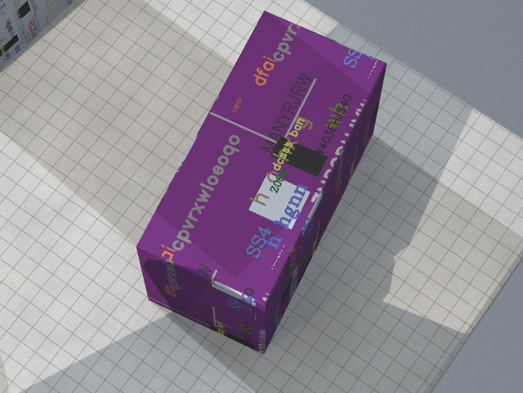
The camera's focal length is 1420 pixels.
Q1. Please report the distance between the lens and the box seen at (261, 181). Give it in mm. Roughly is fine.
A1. 598 mm

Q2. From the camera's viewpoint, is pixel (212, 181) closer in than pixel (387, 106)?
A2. yes

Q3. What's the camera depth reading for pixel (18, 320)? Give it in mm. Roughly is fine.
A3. 656 mm

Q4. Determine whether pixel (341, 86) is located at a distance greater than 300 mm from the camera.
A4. yes

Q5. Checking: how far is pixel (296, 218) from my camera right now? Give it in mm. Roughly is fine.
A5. 592 mm

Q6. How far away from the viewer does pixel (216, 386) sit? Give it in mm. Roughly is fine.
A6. 645 mm

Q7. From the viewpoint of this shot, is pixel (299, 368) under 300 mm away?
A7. no

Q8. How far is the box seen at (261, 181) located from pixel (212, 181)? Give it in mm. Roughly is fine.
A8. 21 mm

